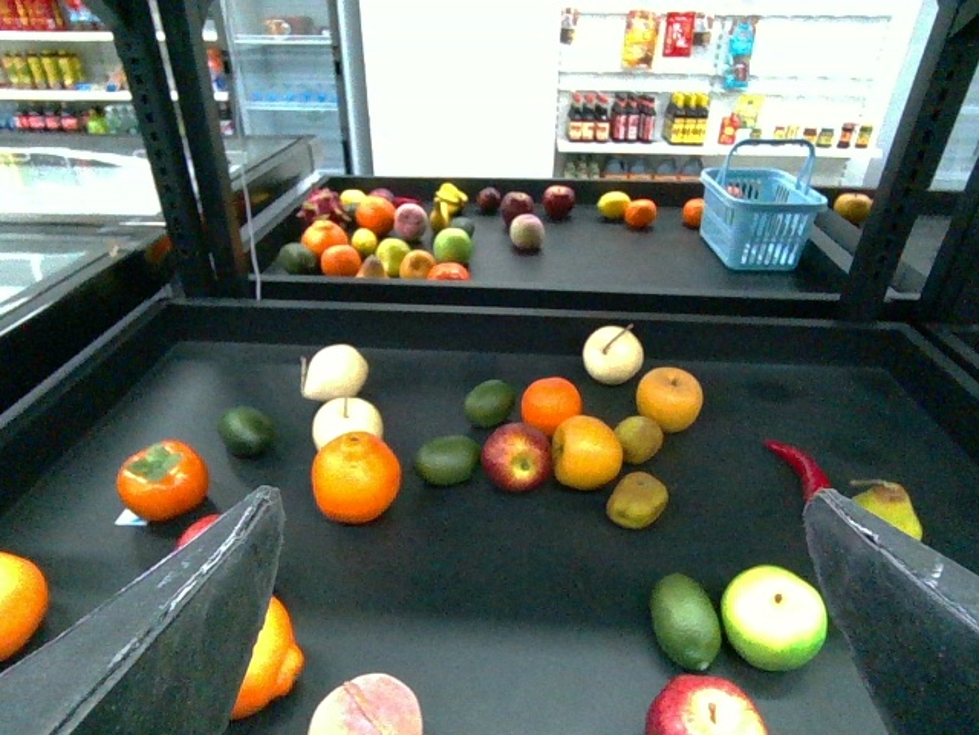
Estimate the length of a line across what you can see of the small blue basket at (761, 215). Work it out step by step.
Actual size ≈ 28.7 cm
Edge pixels: (704, 205), (826, 205)
Size in the image = 826 - 704 = 122 px
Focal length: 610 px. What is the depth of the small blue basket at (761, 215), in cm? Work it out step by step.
Depth = focal length × actual size / size in the image = 610 × 28.7 / 122 = 143.5 cm
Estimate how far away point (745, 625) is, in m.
0.507
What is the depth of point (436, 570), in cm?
60.9
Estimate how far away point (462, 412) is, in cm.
84.5
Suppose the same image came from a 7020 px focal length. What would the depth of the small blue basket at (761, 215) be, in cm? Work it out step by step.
Depth = focal length × actual size / size in the image = 7020 × 28.7 / 122 = 1651.4 cm
